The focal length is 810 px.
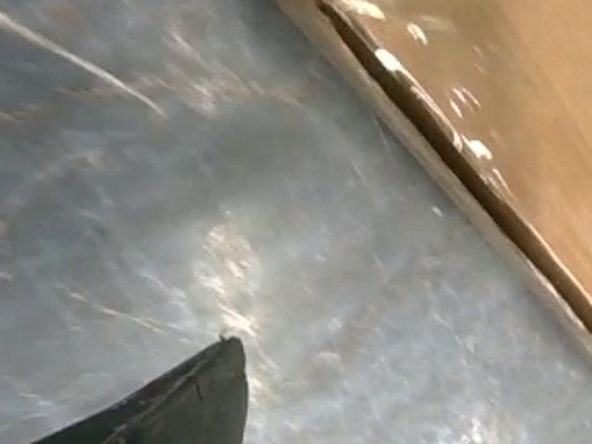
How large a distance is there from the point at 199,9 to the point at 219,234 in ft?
0.16

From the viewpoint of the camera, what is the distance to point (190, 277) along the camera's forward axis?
0.19 m

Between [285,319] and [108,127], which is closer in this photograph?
[108,127]

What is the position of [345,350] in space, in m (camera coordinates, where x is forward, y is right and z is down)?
(0.212, 0.013, 0.034)

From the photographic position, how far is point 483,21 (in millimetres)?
160

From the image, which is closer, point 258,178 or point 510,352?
point 258,178

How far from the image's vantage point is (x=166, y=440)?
111mm

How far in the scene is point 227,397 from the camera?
140 millimetres

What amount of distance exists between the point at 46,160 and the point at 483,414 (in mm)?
145

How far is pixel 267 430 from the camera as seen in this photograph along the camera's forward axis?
209 millimetres

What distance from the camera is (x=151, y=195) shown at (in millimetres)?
180

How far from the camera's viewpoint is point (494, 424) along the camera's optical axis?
244mm

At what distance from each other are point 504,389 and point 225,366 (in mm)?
129

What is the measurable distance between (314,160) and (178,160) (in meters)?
0.03

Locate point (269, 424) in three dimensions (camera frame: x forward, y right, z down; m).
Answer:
(0.209, -0.006, 0.052)

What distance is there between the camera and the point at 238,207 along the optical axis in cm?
18.9

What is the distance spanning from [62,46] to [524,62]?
0.09 meters

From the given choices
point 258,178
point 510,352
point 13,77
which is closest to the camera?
point 13,77

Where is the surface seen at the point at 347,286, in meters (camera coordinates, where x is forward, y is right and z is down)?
(0.207, 0.014, 0.016)

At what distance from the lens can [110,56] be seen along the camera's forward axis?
6.66 inches

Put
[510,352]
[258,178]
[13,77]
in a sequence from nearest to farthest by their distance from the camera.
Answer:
[13,77], [258,178], [510,352]

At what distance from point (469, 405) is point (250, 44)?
0.12 m

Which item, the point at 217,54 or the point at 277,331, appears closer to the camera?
the point at 217,54
